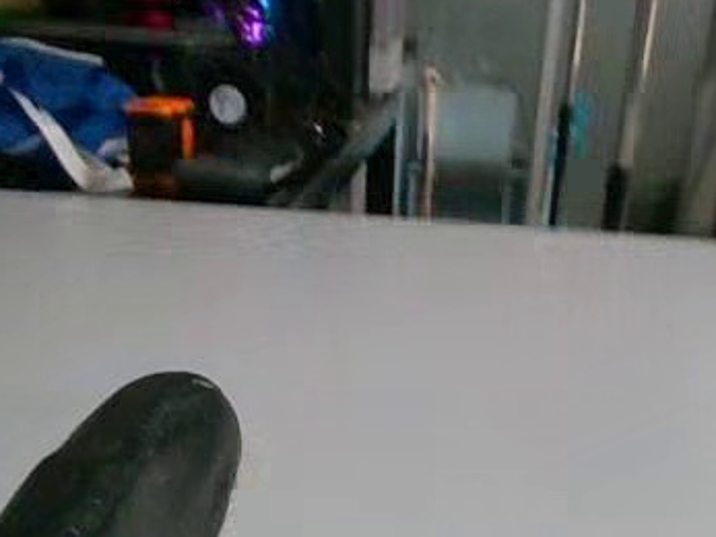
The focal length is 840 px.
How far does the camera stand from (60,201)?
30.64 inches

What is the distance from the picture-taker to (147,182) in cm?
85.8

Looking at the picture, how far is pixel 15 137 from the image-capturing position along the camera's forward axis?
86.6 centimetres

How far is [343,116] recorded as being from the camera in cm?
118.8

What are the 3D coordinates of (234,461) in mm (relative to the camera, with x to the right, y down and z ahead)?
(-16, 25, 106)

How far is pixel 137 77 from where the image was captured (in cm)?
109.9

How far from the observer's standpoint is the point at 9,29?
1207 mm

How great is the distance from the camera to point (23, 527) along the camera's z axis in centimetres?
6.7

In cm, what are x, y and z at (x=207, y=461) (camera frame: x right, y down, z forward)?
(-1.7, 2.2, 9.4)

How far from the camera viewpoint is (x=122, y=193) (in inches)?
33.64

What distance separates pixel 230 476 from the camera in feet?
0.341
